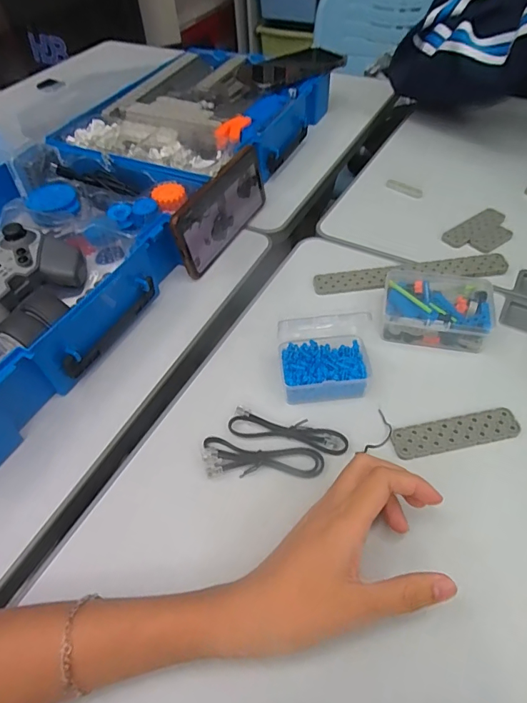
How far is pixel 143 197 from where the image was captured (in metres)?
0.472

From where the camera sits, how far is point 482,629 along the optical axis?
0.269m

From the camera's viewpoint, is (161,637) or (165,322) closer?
(161,637)

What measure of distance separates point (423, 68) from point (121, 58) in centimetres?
74.7

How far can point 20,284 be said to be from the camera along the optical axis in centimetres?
43.1

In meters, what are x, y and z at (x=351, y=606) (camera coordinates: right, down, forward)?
(0.049, 0.141, 0.244)

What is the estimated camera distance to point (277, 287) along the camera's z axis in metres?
0.468

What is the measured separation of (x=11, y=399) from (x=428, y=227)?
1.512ft

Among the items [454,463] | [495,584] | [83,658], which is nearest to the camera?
[83,658]

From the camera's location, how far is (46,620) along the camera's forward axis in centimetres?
25.7

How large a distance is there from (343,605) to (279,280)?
0.316m

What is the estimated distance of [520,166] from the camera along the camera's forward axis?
58.2 centimetres

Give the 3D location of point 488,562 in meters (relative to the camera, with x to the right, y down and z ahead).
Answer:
(0.150, 0.141, 0.295)

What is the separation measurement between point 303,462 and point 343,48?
4.058ft

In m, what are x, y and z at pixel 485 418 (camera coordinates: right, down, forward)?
(0.179, 0.054, 0.358)

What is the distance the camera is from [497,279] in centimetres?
45.4

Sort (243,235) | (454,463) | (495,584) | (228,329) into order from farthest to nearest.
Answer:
(243,235) → (228,329) → (454,463) → (495,584)

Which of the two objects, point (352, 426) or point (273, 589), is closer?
point (273, 589)

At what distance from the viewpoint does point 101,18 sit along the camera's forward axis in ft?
5.253

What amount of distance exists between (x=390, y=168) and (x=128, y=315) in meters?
0.414

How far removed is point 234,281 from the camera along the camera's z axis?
0.478m

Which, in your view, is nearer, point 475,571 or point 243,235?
point 475,571

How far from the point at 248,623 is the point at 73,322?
26.4 cm
